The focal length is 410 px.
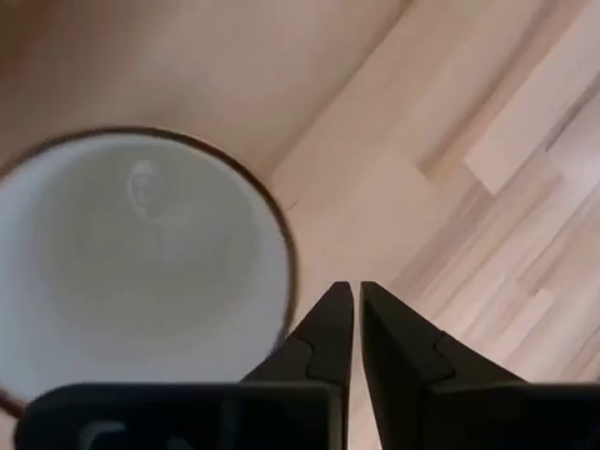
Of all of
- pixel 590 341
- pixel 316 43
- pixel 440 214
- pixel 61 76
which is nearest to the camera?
pixel 61 76

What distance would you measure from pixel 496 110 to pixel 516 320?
0.568 ft

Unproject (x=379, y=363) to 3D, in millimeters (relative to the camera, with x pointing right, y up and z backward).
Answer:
(16, -28, -81)

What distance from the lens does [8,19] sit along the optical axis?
185 millimetres

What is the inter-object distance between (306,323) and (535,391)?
0.157ft

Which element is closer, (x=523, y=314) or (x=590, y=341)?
(x=523, y=314)

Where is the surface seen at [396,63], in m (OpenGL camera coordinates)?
(0.058, 0.096, -0.236)

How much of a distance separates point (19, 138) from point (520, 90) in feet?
0.964

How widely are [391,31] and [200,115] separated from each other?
0.119m

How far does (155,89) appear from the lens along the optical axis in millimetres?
207

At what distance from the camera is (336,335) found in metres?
0.072

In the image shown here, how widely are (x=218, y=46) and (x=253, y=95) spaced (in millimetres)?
29

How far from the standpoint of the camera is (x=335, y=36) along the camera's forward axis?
8.80 inches

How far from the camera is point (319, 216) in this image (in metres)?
0.250

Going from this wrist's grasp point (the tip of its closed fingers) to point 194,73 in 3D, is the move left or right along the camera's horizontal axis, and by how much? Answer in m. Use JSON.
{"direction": "left", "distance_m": 0.070}

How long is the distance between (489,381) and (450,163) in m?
0.230

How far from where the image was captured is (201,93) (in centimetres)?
21.4

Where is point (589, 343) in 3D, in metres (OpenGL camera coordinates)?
(0.269, -0.110, -0.356)

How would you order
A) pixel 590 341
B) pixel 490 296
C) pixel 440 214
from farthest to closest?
pixel 590 341, pixel 490 296, pixel 440 214

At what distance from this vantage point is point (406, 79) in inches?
9.47

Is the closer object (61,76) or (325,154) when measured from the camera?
(61,76)

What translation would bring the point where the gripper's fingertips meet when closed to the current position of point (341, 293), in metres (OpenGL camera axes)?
(-0.006, 0.003, 0.012)

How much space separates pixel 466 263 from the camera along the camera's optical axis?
29.2cm

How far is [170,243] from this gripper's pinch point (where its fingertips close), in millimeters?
142

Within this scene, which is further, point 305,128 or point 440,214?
point 440,214

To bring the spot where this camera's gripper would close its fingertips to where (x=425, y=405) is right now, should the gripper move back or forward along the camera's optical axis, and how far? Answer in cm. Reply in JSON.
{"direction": "back", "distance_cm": 5.0}

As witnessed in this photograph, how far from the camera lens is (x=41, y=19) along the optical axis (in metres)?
0.188
